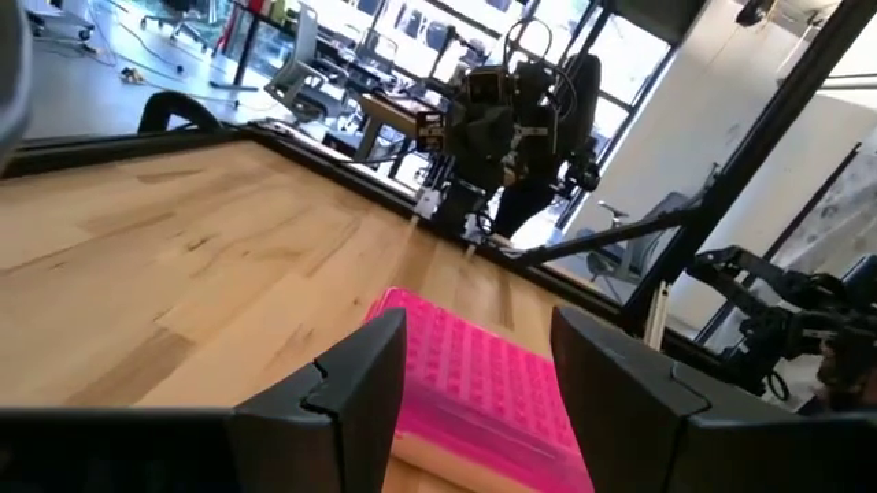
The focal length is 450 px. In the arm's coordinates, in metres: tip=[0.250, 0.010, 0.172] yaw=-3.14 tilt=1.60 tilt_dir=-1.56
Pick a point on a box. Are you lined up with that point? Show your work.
Box: pixel (473, 390)
Going straight down, the gripper lands: below the image
Offset right in the image ≈ 0.067 m
Offset up in the image ≈ 0.155 m
Image right, in the arm's axes = (cos(yaw), sin(yaw)) = (cos(-3.14), sin(-3.14)) = (-1.000, -0.002)
Image up, in the arm's axes = (-sin(yaw), cos(yaw)) = (0.002, -1.000)
Move = offset right × image right + offset up × image up = 0.067 × (-1.000, -0.002) + 0.155 × (0.002, -1.000) = (-0.067, -0.155) m
Goal = tip + move = (0.250, 0.010) + (-0.067, -0.155) = (0.183, -0.145) m
Length of the move = √((-0.067)² + (-0.155)²) = 0.169 m
Lined up (within 0.02 m)? 0.169 ≥ 0.02, so no
